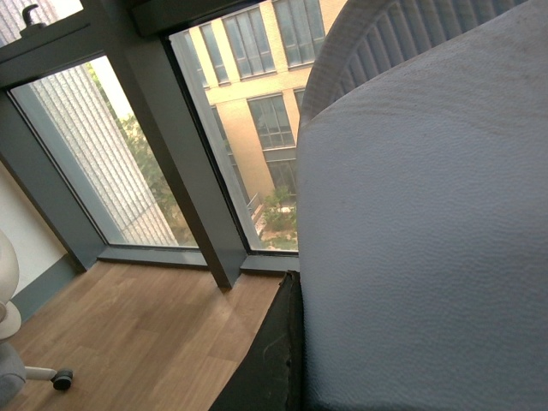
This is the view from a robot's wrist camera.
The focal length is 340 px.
Between the chair castor near (60, 378) and the spot at (463, 128), the more distant from the lens is the chair castor near (60, 378).
The spot at (42, 104) and the spot at (40, 379) differ in depth, and the closer of them is the spot at (40, 379).
From the camera's viewpoint, the closer of the spot at (367, 329) and the spot at (78, 384) is the spot at (367, 329).
The distance between the lens and the spot at (61, 90) is 127 cm.
distance from the spot at (367, 329) to the chair castor near (60, 378) is roughly 125 cm
